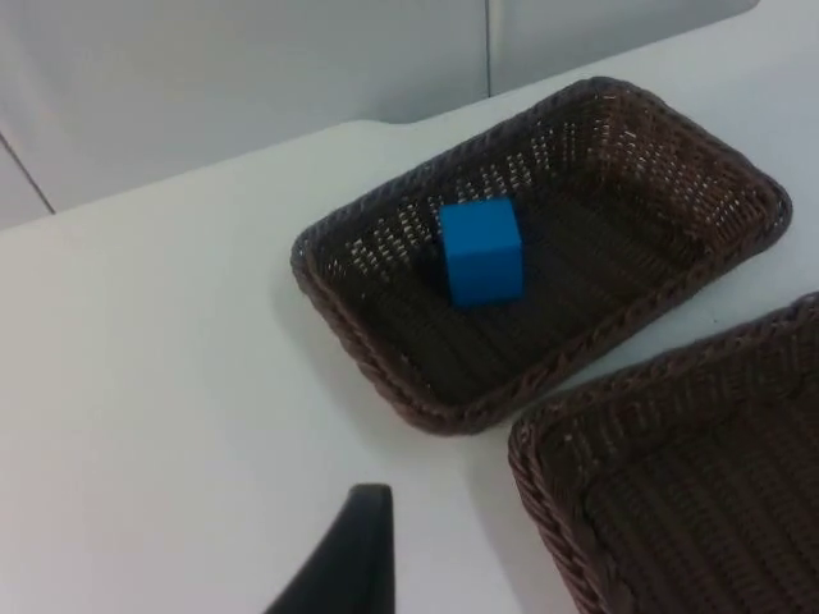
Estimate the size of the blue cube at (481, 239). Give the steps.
Physical span: about 6.8 cm
Edges: (476, 202), (490, 302)
Span in pixels = sqrt((490 - 476)^2 + (302 - 202)^2) = 101 px
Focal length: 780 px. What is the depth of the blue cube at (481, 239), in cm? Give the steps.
Depth = focal length * physical span / span in pixels = 780 * 6.8 / 101 = 52.5 cm
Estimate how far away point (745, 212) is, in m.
0.517
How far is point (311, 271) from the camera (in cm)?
49.9
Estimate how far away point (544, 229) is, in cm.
57.4
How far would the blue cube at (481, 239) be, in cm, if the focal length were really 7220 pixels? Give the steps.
Depth = focal length * physical span / span in pixels = 7220 * 6.8 / 101 = 486.1 cm
